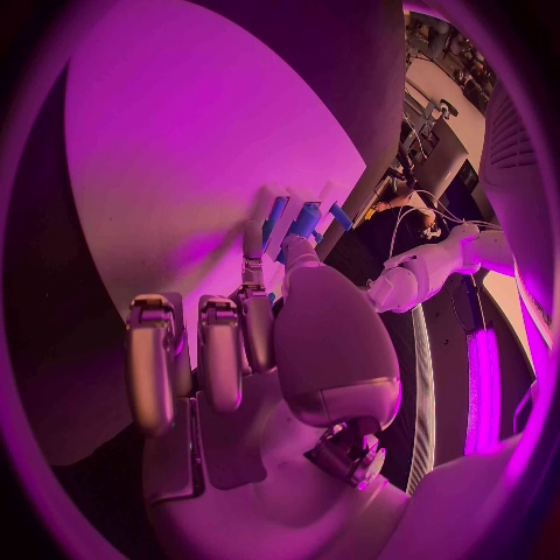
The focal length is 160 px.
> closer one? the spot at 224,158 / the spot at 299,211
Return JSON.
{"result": "spot at 224,158"}
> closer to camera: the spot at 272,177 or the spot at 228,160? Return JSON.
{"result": "spot at 228,160"}
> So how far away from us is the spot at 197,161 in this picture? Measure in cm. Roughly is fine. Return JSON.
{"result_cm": 6}
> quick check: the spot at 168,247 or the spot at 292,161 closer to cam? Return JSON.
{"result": "spot at 168,247"}
